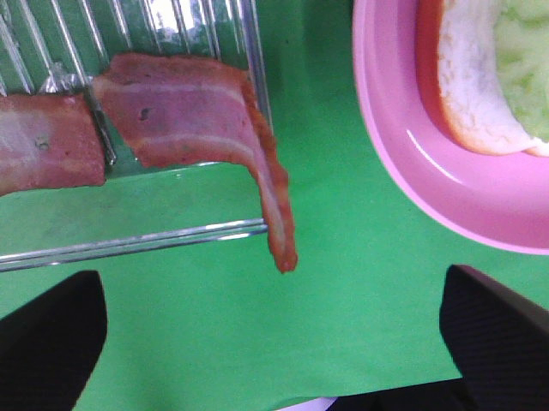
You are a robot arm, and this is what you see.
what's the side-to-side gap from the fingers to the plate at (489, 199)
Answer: From here, 10.1 centimeters right.
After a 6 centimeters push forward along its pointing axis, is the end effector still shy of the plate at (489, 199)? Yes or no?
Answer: yes
